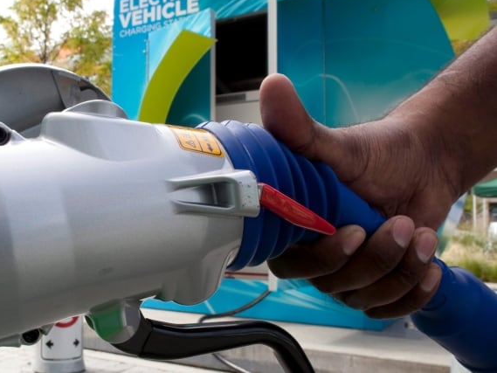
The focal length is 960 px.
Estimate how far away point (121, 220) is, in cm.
56.5
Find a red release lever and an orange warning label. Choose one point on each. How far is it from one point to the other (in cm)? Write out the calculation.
Red release lever: at (293, 210), depth: about 64.8 cm
Orange warning label: at (197, 141), depth: about 62.9 cm
Difference across the image: about 8.0 cm
Depth difference = 64.8 - 62.9 = 1.9 cm
Total distance = sqrt(difference across the image^2 + depth difference^2) = sqrt(8.0^2 + 1.9^2) = 8.2 cm
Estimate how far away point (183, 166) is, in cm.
60.6
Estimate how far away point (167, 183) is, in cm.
59.0
